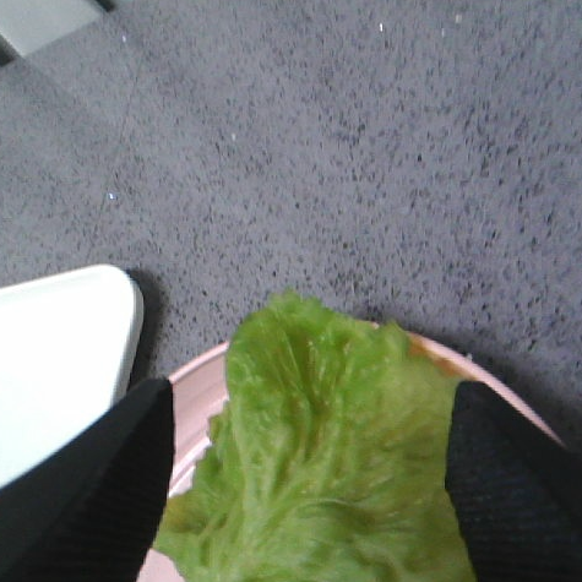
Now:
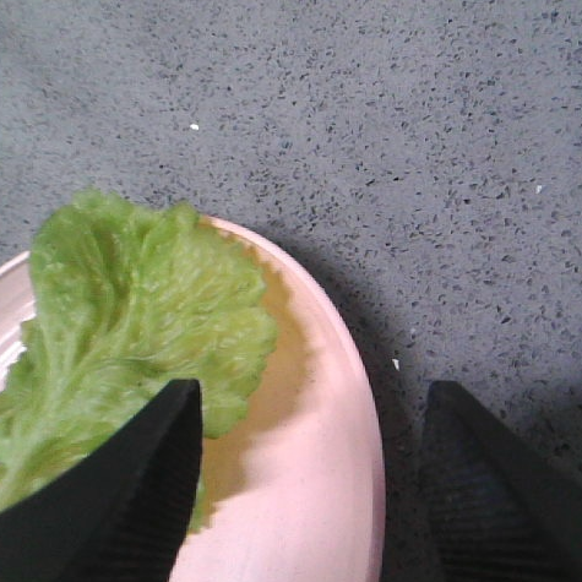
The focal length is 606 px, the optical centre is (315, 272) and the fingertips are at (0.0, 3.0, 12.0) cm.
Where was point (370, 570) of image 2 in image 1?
out of view
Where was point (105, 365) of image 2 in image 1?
[309, 508]
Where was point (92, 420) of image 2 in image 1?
[299, 575]
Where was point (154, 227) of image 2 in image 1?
[354, 337]
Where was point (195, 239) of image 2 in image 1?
[407, 370]
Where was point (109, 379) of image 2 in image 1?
[317, 532]
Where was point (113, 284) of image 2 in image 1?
[309, 400]
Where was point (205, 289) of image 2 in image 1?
[418, 429]
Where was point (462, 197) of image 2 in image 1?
out of view
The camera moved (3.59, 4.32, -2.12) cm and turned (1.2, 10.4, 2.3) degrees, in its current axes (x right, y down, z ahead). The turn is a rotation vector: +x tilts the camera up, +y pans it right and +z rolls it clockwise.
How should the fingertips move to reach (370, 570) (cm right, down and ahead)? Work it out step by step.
In image 1: out of view, so can't triangulate
Estimated depth ≈ 15.3 cm
Right of the camera = (x − centre x) × depth ÷ focal length = (370 − 315) × 15.3 ÷ 606 = 1.4 cm
Down from the camera = (y − centre y) × depth ÷ focal length = (570 − 272) × 15.3 ÷ 606 = 7.5 cm
From the fingertips = (right, down, depth) − fingertips = (1.4, 7.5, 15.3) − (0.0, 3.0, 12.0) = (1.4, 4.5, 3.3) cm
Is that point where the fingertips would close? no
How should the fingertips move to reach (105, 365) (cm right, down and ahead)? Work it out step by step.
In image 1: (309, 508)
Lens distortion: small
Without the rotation = (309, 508) rotated by (-1.2, -10.4, -2.3) degrees = (207, 529)
Disparity in y = 529 − 365 = 164 px
Pixels from centre = 529 − 272 = 257 px
Depth = (focal length × move down − pixels from centre × move ahead) ÷ disparity = (606 × 4.32 − 257 × (-2.12)) ÷ 164 = (2617.92 − (-544.84)) ÷ 164 = 3162.76 ÷ 164 = 19.3 cm
Right of the camera = (x − centre x) × depth ÷ focal length = (105 − 315) × 19.3 ÷ 606 = -6.7 cm
Down from the camera = (y − centre y) × depth ÷ focal length = (365 − 272) × 19.3 ÷ 606 = 3.0 cm
From the fingertips = (right, down, depth) − fingertips = (-6.7, 3.0, 19.3) − (0.0, 3.0, 12.0) = (-6.7, 0.0, 7.3) cm
Is that point where the fingertips would close? no
